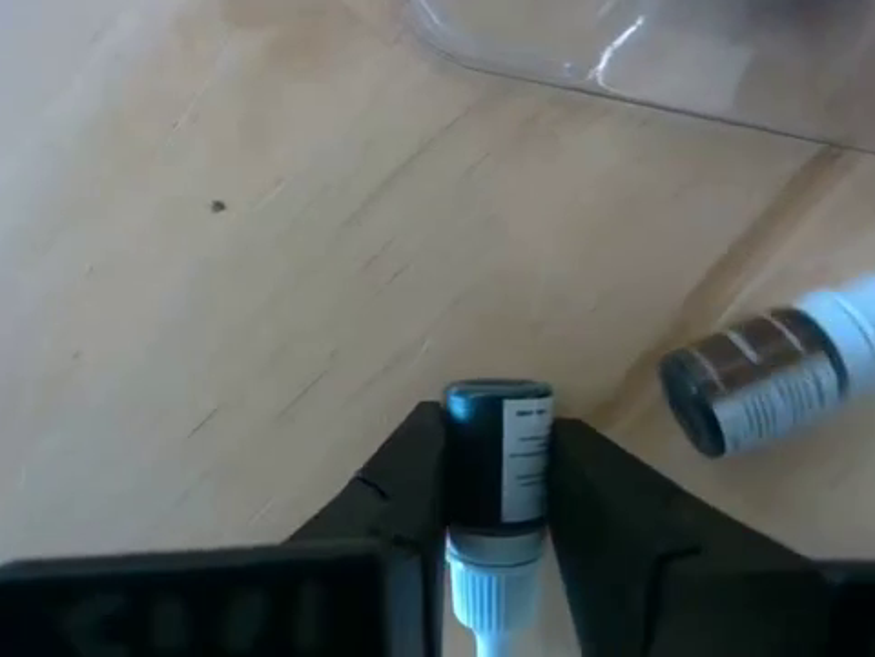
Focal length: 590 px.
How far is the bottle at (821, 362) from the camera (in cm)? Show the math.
Actual size ≈ 1.9 cm
Endpoints: (795, 303), (839, 404)
Size in the image = √((839 - 795)² + (404 - 303)²) = 110 px
Depth = focal length · actual size / size in the image = 590 · 1.9 / 110 = 10.2 cm
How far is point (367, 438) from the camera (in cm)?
11.4
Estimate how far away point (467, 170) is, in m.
0.111
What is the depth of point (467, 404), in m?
0.089
